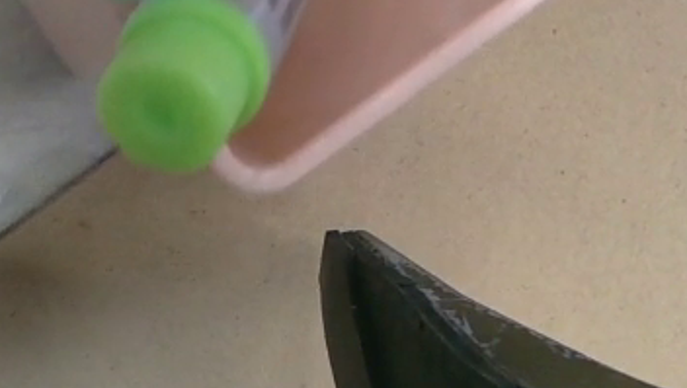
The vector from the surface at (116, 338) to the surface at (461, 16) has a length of 110 millimeters.
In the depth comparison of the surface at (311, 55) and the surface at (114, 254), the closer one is the surface at (311, 55).
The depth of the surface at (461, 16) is 80 millimeters.
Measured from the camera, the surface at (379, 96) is 74 millimeters away.
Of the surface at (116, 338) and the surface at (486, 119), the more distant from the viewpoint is the surface at (486, 119).
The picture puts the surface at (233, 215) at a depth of 168 millimeters.
